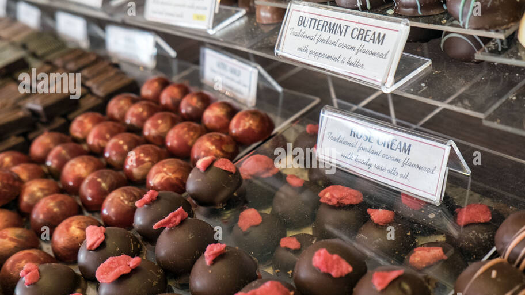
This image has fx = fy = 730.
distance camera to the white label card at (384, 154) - 12 in
